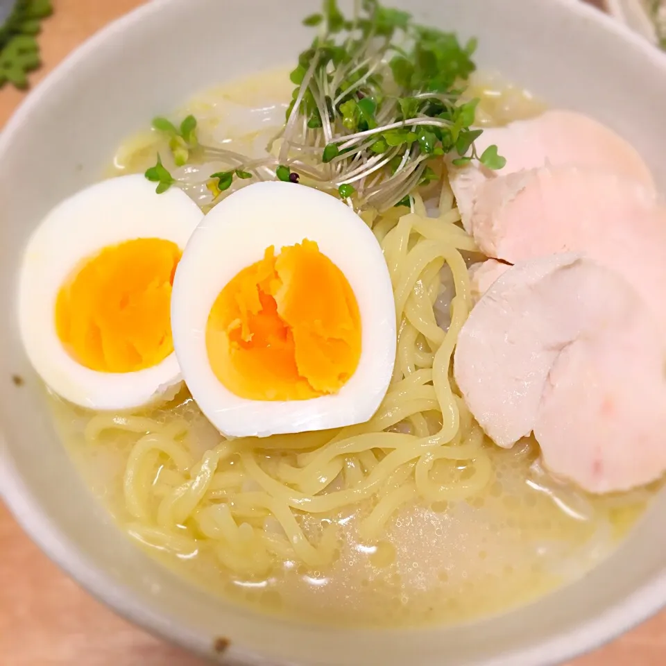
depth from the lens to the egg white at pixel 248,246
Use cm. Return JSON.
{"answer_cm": 18.9}
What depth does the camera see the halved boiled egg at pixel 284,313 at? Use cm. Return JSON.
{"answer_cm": 18.1}
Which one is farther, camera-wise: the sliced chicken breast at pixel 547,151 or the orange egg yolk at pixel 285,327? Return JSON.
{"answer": "sliced chicken breast"}
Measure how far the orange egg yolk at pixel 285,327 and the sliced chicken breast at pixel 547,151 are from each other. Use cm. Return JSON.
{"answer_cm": 7.8}
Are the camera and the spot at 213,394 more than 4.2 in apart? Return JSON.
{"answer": true}
